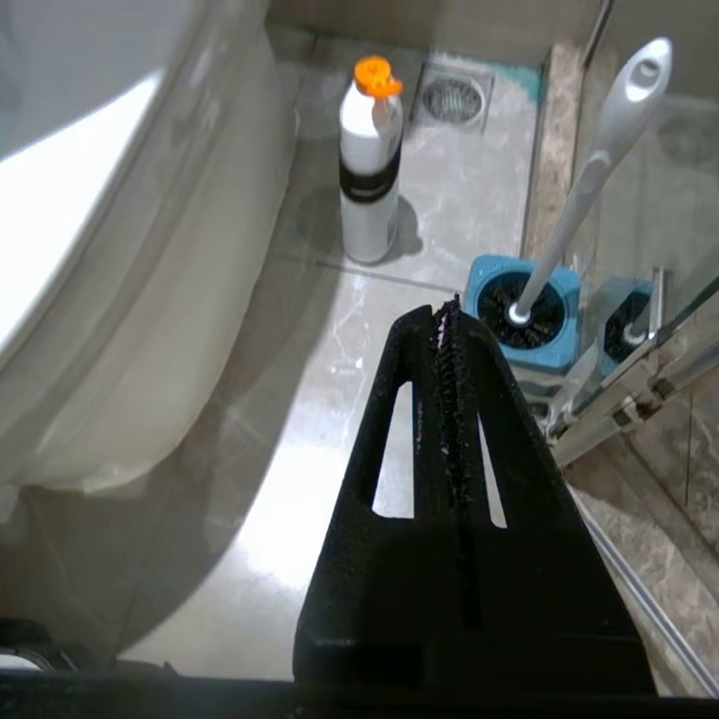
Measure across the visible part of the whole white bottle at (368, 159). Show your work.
True size ~ 5.4 cm
Endpoints: (341, 159), (399, 159)
Size in pixels = 399 - 341 = 58 px
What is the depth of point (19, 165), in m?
0.318
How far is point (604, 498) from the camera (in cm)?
61.2
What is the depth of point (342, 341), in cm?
71.5
